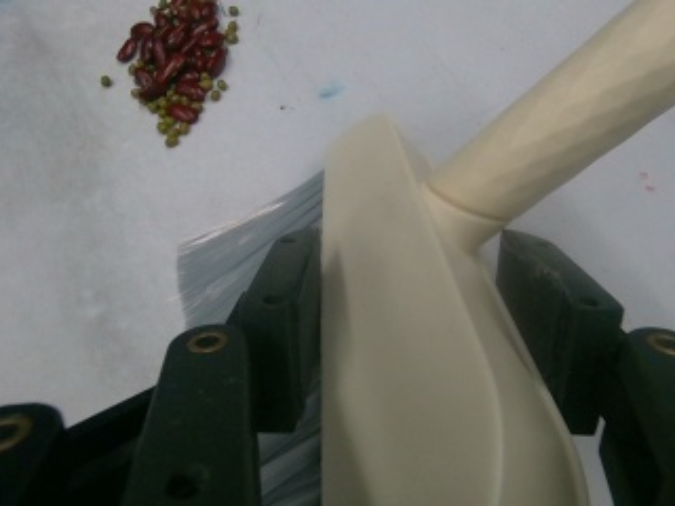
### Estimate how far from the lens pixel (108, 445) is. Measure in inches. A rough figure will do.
approximately 3 in

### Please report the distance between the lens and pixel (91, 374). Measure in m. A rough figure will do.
approximately 0.16 m

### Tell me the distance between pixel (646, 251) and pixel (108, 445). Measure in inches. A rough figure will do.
approximately 7 in

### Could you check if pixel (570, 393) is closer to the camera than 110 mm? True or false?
true

